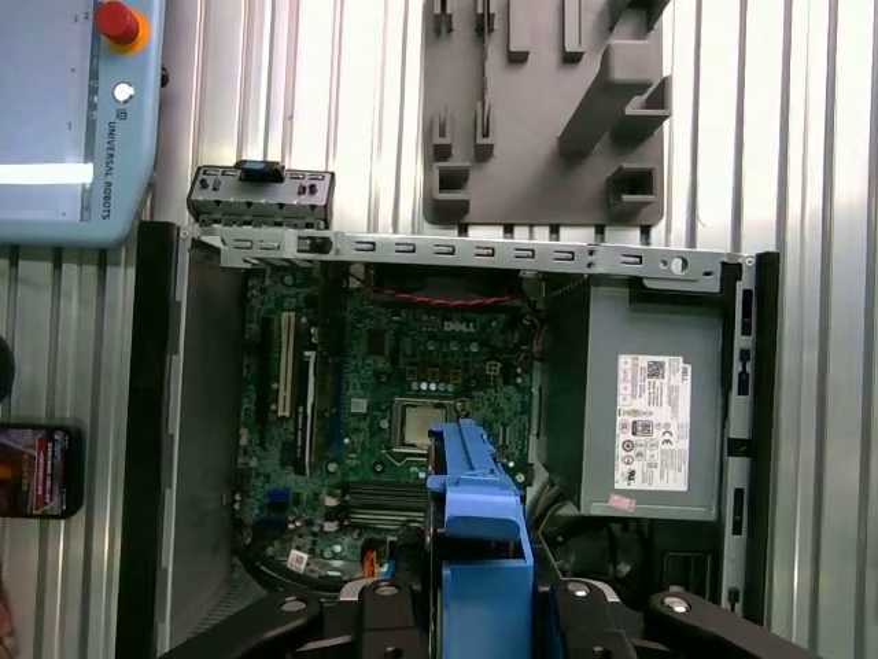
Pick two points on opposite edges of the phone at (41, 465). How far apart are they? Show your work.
Physical size ≈ 8.0 cm
Opposite edges: (41, 424), (41, 518)
Size in pixels = 518 - 424 = 94 px
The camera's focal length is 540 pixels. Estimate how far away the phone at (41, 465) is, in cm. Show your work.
Depth = focal length × physical size / size in pixels = 540 × 8.0 / 94 = 46.0 cm
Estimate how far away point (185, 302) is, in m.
0.31
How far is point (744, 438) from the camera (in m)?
0.30
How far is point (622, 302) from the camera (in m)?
0.31
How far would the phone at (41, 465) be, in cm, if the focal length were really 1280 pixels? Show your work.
Depth = focal length × physical size / size in pixels = 1280 × 8.0 / 94 = 108.9 cm
